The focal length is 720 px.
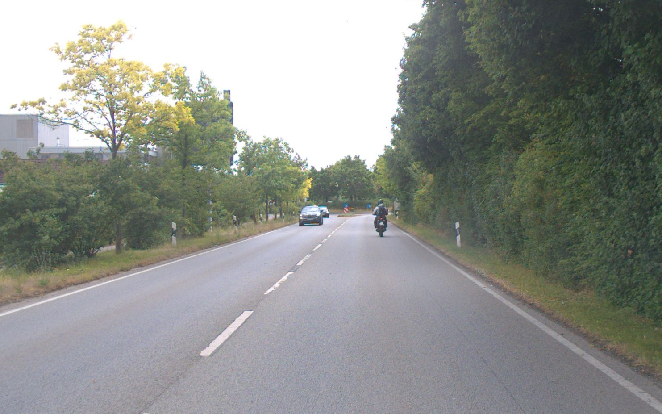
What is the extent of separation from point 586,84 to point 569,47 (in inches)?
23.0

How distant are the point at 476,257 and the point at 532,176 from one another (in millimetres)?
6654

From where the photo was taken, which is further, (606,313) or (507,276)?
(507,276)

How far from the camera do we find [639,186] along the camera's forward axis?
30.6 feet

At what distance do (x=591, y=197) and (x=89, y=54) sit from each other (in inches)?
651

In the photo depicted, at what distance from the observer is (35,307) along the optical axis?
38.4 feet

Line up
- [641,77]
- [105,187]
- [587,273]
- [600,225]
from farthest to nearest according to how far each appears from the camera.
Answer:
[105,187], [587,273], [600,225], [641,77]

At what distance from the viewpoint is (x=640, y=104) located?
8941 mm

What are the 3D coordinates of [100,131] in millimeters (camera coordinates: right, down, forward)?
(-7358, -2306, 23515)

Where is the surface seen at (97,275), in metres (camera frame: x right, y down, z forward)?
(-5.02, 1.41, 15.91)

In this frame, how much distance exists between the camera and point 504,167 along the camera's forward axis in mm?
18877

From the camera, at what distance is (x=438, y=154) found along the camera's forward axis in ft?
100

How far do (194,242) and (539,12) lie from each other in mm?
21915

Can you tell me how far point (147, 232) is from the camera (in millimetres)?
26328

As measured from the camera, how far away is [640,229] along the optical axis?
945 cm

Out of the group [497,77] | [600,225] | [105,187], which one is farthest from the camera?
[105,187]

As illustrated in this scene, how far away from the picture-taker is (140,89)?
22.6 meters

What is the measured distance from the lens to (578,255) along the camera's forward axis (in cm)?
1250

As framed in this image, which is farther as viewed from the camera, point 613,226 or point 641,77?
point 613,226

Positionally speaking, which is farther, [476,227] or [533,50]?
[476,227]

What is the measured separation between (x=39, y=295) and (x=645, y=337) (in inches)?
398

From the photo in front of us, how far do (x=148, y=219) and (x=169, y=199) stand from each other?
3528 millimetres

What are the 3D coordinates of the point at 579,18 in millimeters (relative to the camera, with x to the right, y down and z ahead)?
(3399, -2456, 9695)
